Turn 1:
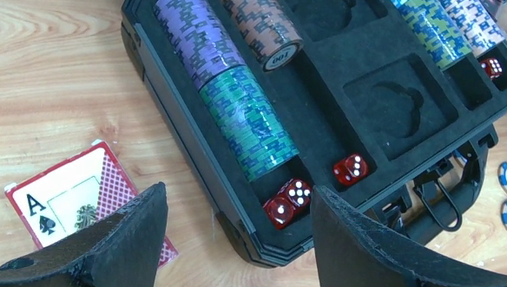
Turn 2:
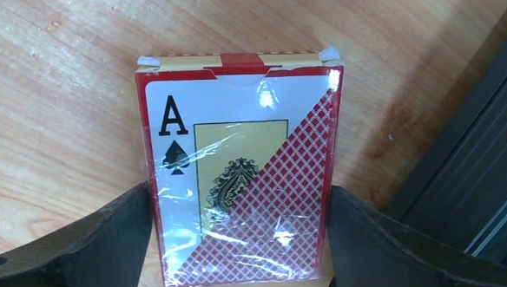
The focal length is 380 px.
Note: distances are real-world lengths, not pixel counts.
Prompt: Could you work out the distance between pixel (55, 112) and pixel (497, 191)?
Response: 15.0 cm

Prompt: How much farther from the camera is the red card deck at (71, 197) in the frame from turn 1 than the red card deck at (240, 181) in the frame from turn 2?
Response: 9.7 cm

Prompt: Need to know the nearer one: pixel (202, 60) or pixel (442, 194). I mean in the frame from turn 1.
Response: pixel (202, 60)

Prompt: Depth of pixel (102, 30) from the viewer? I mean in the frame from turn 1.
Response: 29.5 cm

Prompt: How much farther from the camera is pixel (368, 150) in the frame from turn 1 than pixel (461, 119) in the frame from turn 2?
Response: 13.0 cm

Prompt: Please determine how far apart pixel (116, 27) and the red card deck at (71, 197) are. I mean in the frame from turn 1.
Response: 14.8 cm

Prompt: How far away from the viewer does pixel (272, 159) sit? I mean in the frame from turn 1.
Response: 22.7 cm

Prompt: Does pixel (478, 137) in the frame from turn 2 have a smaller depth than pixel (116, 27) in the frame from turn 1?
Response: yep

